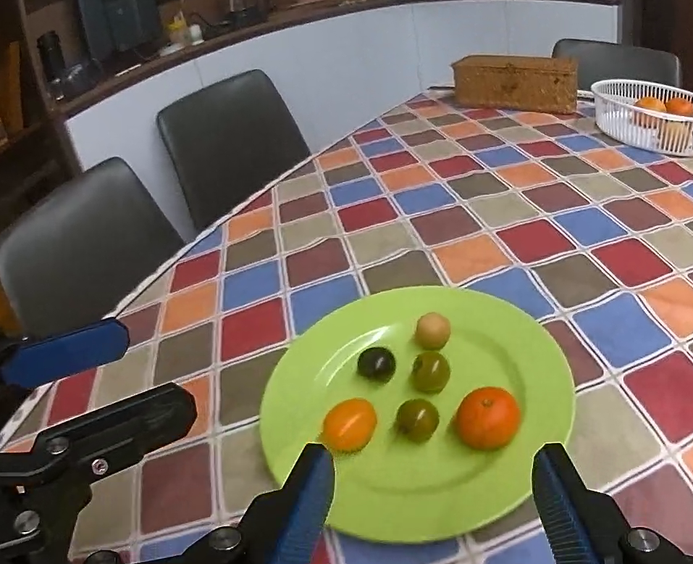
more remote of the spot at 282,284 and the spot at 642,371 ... the spot at 282,284
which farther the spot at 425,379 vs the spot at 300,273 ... the spot at 300,273
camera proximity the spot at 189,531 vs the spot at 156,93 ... the spot at 189,531
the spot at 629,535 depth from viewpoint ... 63 mm
